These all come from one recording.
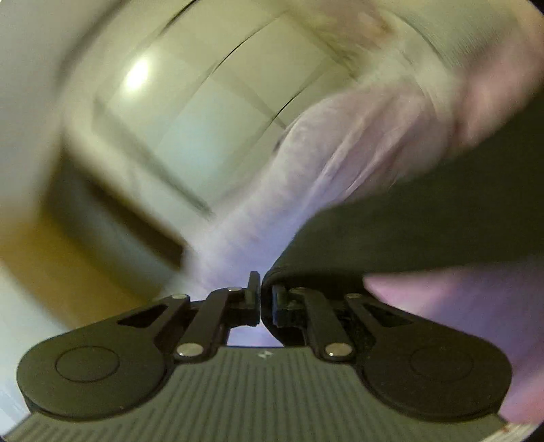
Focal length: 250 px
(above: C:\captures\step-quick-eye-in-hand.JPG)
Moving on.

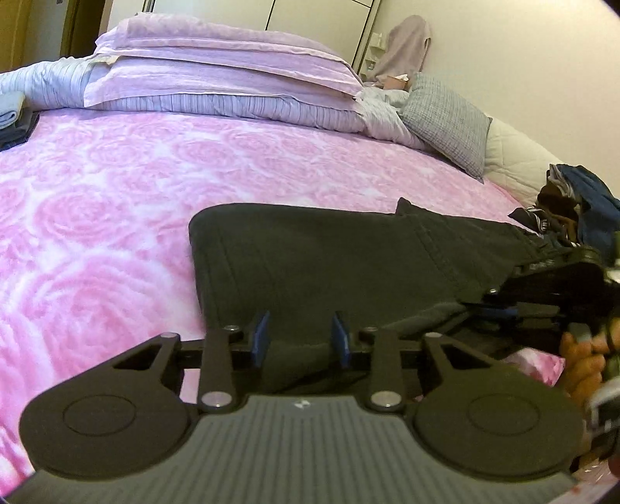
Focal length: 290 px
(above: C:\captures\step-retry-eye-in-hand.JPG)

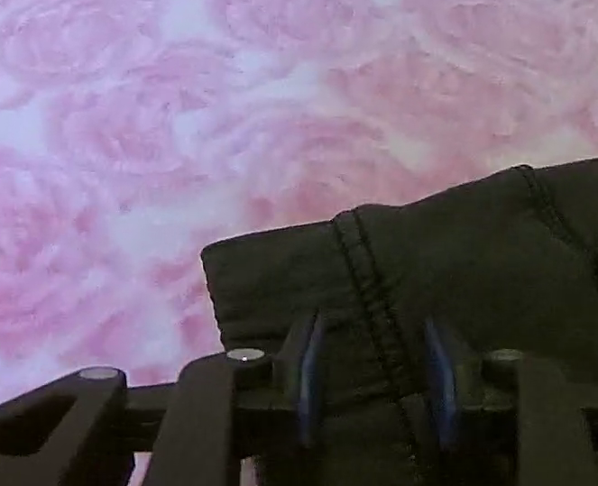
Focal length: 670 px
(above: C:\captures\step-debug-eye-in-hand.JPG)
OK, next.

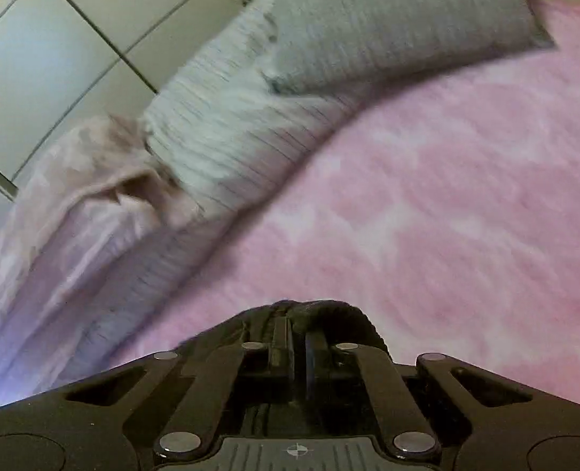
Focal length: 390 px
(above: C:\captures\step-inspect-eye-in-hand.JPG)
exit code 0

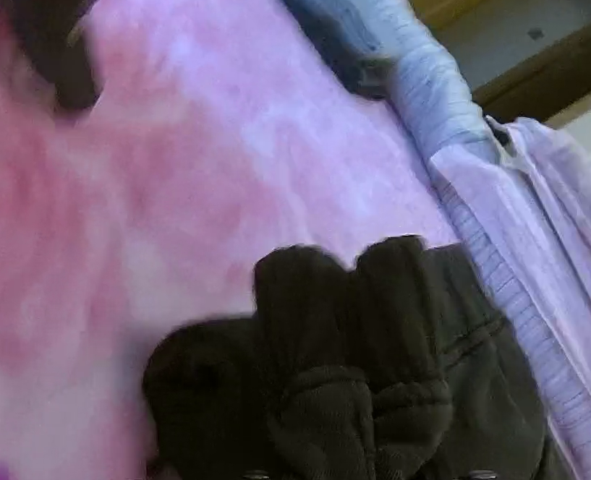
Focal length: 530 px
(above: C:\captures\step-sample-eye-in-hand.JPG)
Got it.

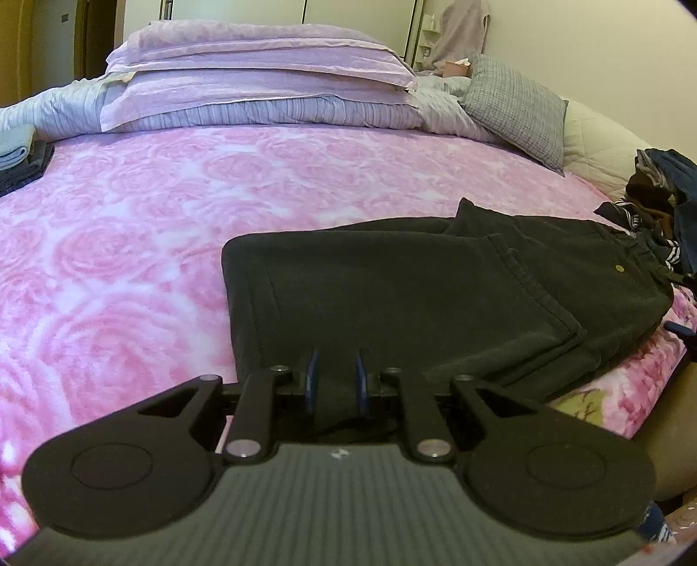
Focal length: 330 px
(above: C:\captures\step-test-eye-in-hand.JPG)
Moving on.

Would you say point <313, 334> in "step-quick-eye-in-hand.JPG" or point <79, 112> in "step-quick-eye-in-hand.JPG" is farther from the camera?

Point <79, 112> in "step-quick-eye-in-hand.JPG"

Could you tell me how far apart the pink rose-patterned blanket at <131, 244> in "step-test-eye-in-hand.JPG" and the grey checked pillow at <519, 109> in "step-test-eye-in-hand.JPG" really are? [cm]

109 centimetres

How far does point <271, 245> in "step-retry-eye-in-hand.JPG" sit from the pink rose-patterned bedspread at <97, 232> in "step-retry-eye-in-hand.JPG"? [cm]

17 centimetres

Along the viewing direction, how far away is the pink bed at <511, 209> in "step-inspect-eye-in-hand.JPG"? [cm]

29 centimetres

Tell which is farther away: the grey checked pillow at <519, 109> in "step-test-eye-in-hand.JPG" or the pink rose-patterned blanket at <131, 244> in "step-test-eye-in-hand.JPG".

The grey checked pillow

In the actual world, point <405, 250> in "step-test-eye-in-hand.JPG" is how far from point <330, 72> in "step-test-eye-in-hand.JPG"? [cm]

58 centimetres

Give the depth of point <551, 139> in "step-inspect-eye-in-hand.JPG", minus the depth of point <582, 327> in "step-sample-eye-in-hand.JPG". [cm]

-38 centimetres

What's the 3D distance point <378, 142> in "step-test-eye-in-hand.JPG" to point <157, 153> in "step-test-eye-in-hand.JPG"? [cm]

45 centimetres

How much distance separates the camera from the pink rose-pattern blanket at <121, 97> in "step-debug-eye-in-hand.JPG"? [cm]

36 centimetres

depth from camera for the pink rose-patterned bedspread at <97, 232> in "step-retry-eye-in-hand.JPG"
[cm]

23 centimetres

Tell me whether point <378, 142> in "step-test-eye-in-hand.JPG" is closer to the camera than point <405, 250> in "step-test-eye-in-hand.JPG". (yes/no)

No

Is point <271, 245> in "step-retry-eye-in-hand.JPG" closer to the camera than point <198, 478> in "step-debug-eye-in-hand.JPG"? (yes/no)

No

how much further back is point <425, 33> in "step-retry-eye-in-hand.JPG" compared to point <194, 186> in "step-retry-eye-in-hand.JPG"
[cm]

100 centimetres

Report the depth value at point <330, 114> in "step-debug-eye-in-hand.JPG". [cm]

35 centimetres

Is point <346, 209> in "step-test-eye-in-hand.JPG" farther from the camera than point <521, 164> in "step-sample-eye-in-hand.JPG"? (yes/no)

No

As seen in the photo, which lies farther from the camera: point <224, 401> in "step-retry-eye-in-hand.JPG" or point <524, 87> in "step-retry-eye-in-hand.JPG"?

Point <524, 87> in "step-retry-eye-in-hand.JPG"

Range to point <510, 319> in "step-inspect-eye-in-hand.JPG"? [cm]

24 centimetres

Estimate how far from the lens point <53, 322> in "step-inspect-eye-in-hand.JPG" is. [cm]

56 centimetres

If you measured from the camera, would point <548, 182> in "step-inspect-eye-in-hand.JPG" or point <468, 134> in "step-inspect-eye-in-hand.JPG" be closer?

Point <548, 182> in "step-inspect-eye-in-hand.JPG"

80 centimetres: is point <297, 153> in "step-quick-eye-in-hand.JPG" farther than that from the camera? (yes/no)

No

